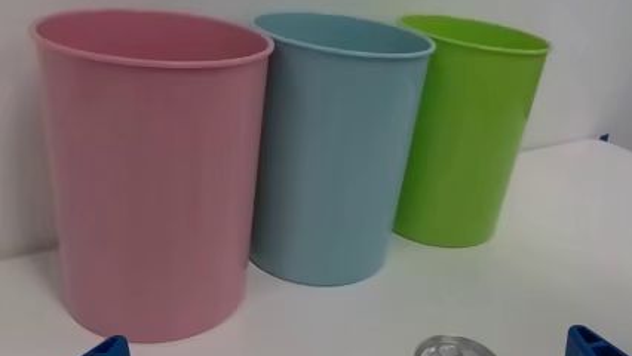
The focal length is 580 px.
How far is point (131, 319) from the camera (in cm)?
44.0
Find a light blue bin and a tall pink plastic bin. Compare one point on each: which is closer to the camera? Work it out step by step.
Light blue bin: at (340, 116), depth: about 47.1 cm
Tall pink plastic bin: at (155, 149), depth: about 38.0 cm
Depths: 38.0 < 47.1
Answer: tall pink plastic bin
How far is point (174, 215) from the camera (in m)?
0.41
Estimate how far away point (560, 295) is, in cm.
58.6
